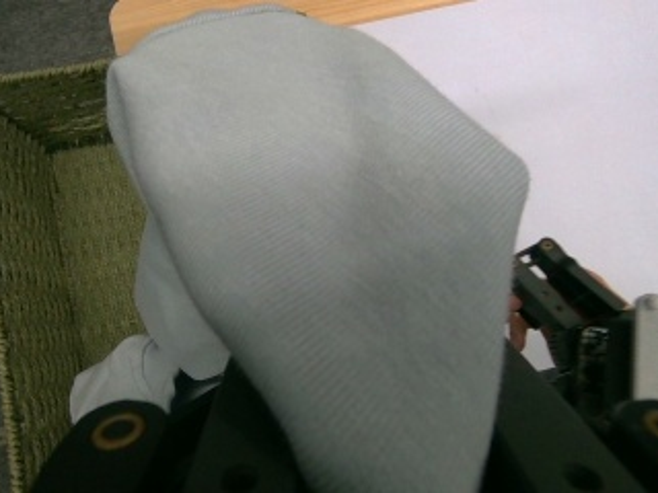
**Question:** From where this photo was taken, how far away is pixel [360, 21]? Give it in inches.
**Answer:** About 18.2 inches

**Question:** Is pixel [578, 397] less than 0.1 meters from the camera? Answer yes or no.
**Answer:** No

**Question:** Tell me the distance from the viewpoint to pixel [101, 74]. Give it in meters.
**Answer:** About 0.340 meters

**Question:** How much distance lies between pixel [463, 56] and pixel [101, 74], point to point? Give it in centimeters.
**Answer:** About 34.7 centimeters

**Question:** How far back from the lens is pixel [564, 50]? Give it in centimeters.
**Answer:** About 47.8 centimeters

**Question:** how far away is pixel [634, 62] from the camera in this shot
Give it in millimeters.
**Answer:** About 484 millimeters

